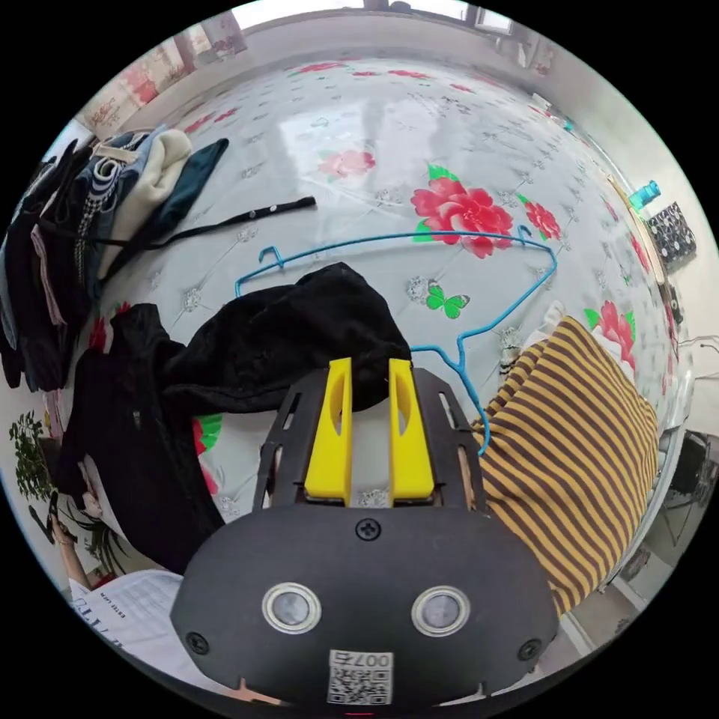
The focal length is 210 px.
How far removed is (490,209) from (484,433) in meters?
0.301

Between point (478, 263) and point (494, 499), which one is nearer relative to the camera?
point (494, 499)

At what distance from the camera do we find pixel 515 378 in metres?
0.183

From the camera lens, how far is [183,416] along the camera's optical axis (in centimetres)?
21.1

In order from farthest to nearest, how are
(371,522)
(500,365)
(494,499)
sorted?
(500,365) > (494,499) > (371,522)

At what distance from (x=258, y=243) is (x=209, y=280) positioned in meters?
0.083

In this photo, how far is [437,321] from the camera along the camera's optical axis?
21.3cm

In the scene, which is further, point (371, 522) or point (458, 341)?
point (458, 341)

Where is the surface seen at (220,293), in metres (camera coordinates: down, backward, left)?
(-0.093, -0.226, 0.176)

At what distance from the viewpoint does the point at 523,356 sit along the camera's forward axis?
185mm

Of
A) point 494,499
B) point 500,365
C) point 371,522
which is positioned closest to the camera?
point 371,522

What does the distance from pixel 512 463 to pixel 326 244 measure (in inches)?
12.03

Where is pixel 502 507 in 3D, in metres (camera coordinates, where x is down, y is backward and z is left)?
(0.136, -0.149, -0.140)

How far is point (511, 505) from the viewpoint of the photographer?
0.471 ft

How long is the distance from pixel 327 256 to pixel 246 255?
4.37 inches

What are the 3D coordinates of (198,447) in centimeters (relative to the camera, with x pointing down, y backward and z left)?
(10.6, -21.7, 21.2)

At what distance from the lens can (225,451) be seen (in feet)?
0.707

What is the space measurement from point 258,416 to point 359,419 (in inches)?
4.48

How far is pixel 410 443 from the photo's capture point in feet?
0.236

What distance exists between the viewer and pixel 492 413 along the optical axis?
7.54 inches

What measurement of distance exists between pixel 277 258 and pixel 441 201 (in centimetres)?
22.9

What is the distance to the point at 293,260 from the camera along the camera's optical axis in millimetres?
223
